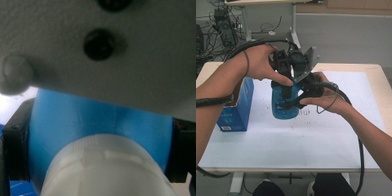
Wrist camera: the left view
Q: Which is at a greater distance from the camera, the white cap near (107, 171) or the point at (23, 169)?
A: point at (23, 169)
Q: Estimate the distance between the camera and the point at (89, 114). Report lengths in centimetres. Digits only.
A: 6.7
Q: need distance the point at (107, 127) to the white cap near (107, 171)
Report lengths in centimetres. Digits only.
A: 1.8
Q: The point at (187, 78) and the point at (0, 117): how much farther off is the second one? Report lengths in centimetres. Digits only.
A: 30.0
Q: How far does the camera sit from the point at (107, 127)? Report lengths in centimetres. Digits only.
A: 6.7
Q: How far away does the point at (193, 151) sit from the point where this was shot? Report lengths in centimetres. Digits only.
A: 8.1
Q: Estimate how far the point at (187, 78) lies from the point at (23, 169) in the physical scene. Report lengths in centimetres. Digits only.
A: 7.1
Q: distance from camera to the point at (142, 129)? Report lengths in centimetres. Digits only.
A: 7.2
